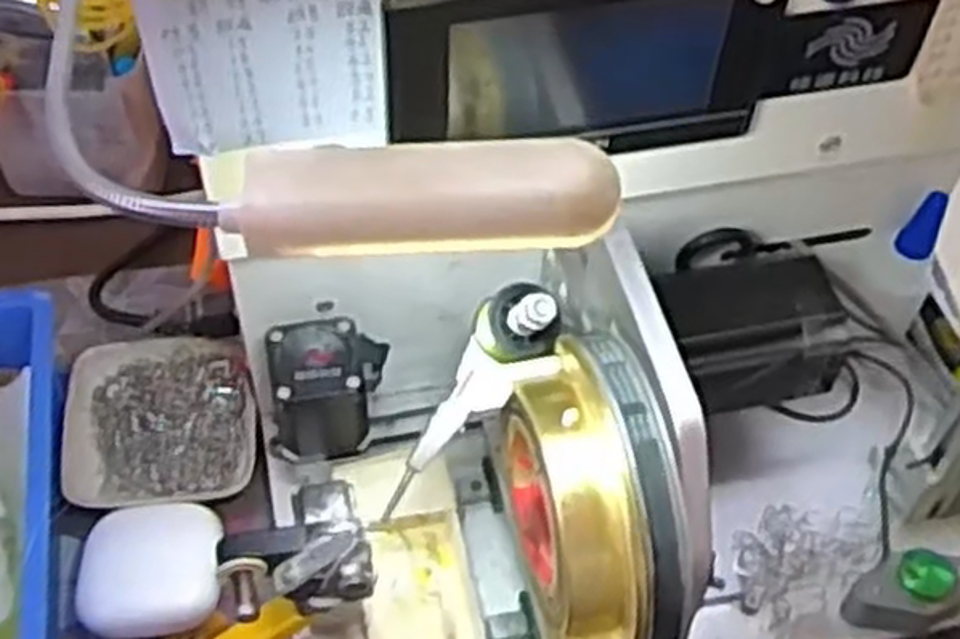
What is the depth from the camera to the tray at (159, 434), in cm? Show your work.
Opposite edges: (62, 424), (257, 424)
Actual span across the view ≈ 10.2 cm
Apparent span = 257 - 62 = 195 px
Focal length ≈ 1190 px
Distance from the camera = focal length · actual span / apparent span = 1190 · 10.2 / 195 = 62.2 cm
